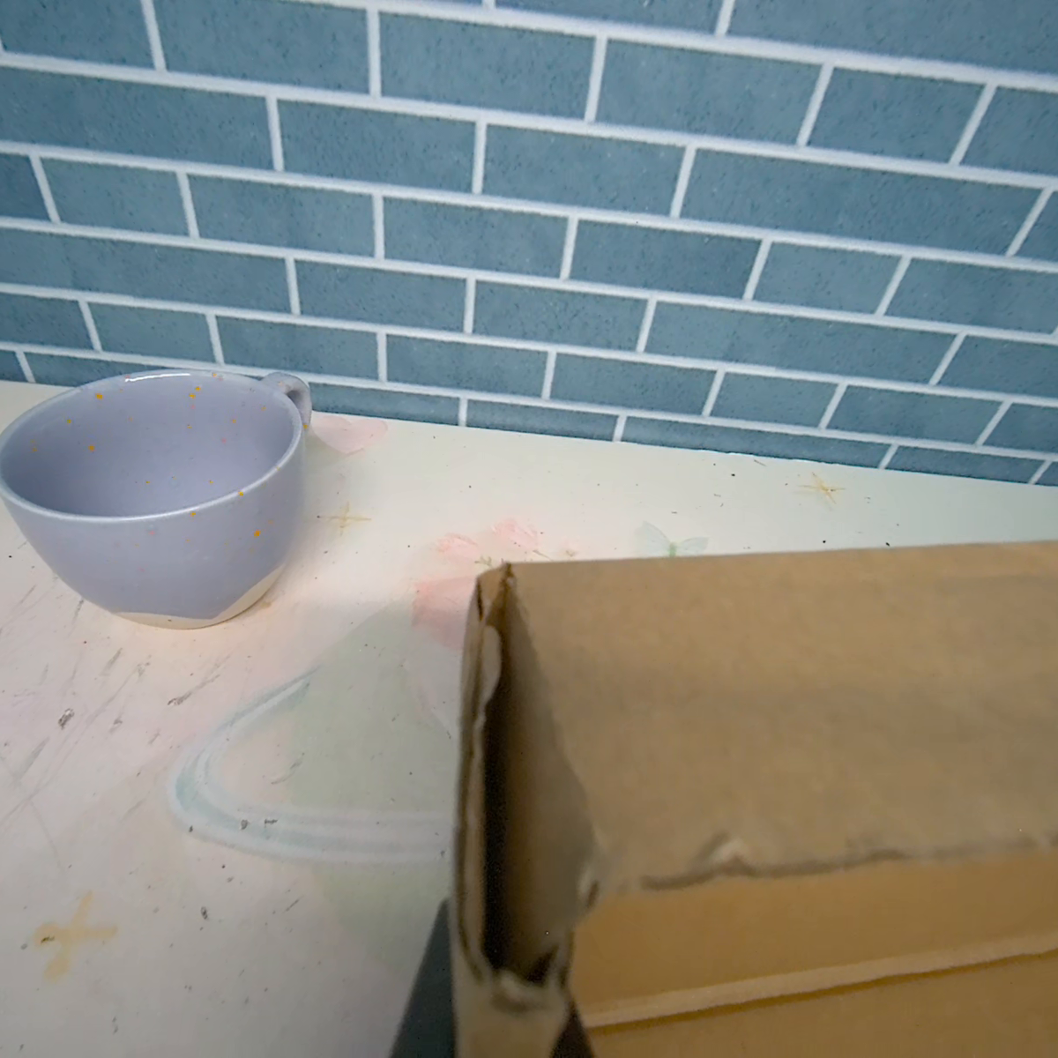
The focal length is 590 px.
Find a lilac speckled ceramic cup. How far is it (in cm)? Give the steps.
Position in the image: (145, 472)
Opposite edges: (140, 621), (153, 371)
Apparent size = sqrt((153 - 140)**2 + (621 - 371)**2) = 250 px
True size ~ 12.3 cm
Depth = focal length * true size / apparent size = 590 * 12.3 / 250 = 29.0 cm
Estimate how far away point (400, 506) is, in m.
0.353
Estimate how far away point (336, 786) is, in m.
0.228
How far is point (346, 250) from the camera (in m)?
0.403
